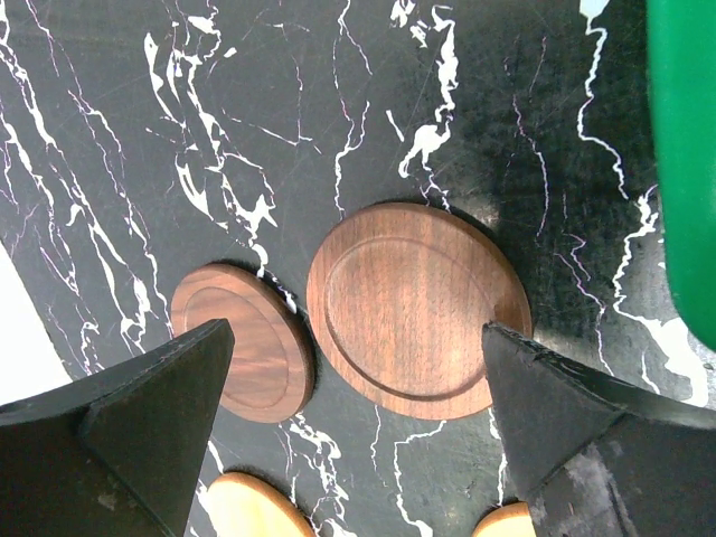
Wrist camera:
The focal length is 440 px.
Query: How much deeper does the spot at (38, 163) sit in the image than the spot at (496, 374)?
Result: about 124 mm
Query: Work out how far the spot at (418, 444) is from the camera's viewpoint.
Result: about 196 mm
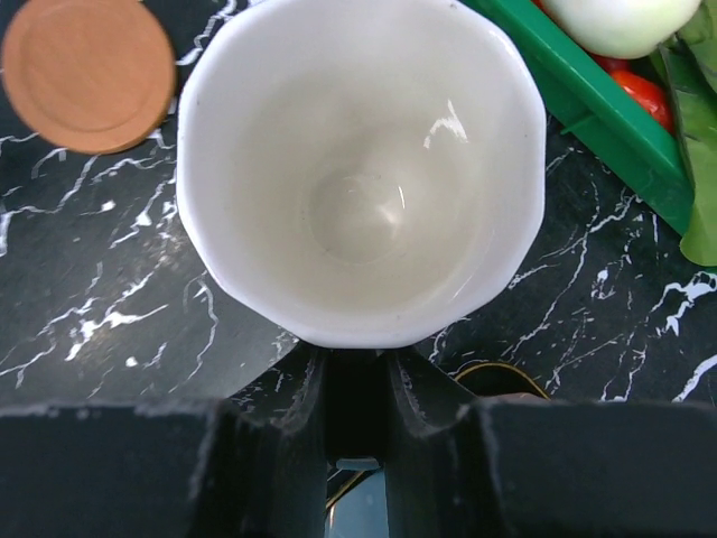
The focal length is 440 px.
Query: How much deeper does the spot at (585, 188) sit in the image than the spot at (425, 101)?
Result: about 161 mm
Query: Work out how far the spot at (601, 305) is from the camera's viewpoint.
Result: about 272 mm
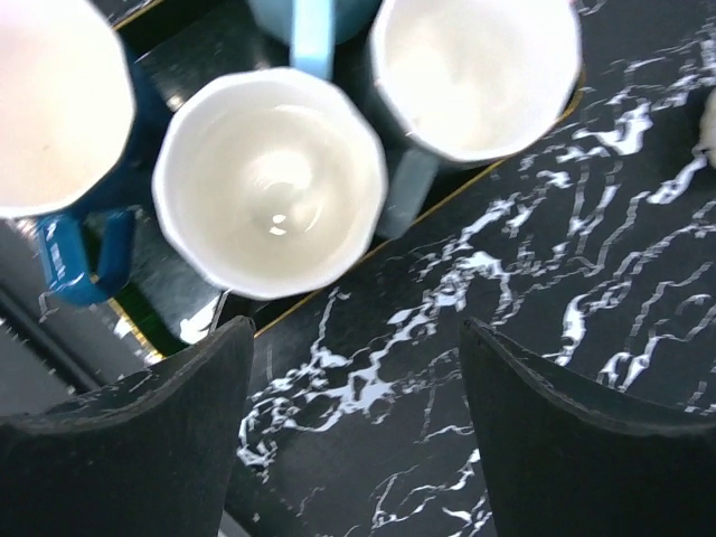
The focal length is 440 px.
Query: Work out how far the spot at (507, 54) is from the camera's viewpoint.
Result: about 192 mm
